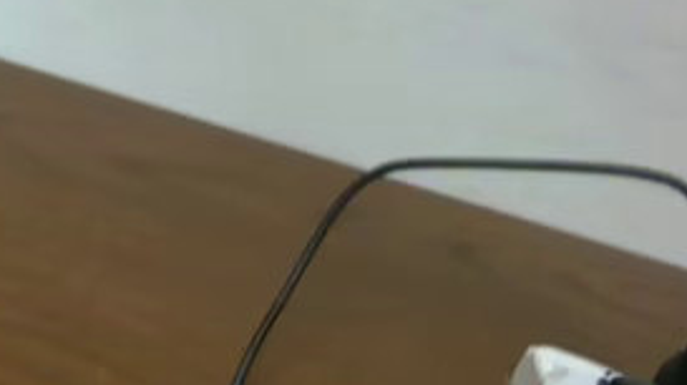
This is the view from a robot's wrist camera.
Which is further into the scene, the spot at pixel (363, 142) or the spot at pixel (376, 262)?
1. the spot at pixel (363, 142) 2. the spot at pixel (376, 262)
1. the spot at pixel (363, 142)

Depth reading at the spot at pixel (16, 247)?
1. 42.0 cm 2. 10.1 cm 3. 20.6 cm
1. 42.0 cm

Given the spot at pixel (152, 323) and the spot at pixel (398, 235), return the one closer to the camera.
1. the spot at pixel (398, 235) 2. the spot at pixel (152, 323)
2. the spot at pixel (152, 323)

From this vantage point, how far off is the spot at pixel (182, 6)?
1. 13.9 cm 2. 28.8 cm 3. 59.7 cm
3. 59.7 cm

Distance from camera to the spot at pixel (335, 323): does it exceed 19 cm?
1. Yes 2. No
1. Yes

